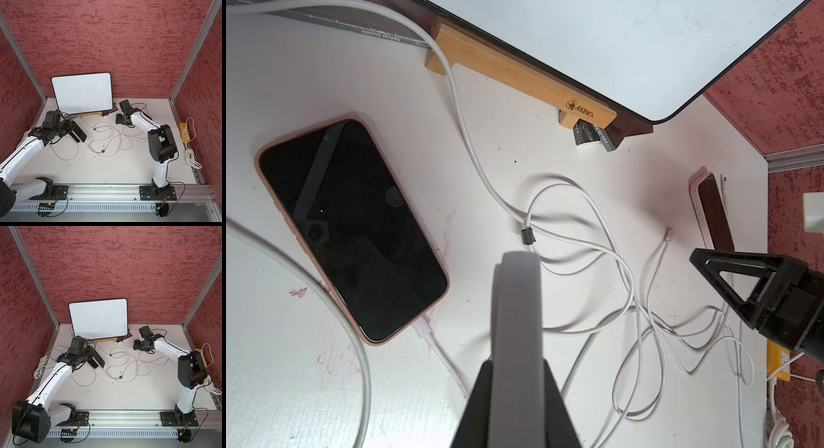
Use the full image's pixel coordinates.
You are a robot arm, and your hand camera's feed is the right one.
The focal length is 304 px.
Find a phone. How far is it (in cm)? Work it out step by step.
Pixel: (351, 232)
Edges: (302, 132), (410, 324)
Span in the image = √((410 - 302)² + (324 - 132)²) = 220 px
Physical span ≈ 15.1 cm
Depth = focal length · physical span / span in the image = 304 · 15.1 / 220 = 20.9 cm
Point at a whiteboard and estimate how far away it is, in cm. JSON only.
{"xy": [600, 2], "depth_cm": 24.0}
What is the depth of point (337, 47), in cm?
23.2
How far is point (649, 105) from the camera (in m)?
0.34
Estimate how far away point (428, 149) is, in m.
0.27
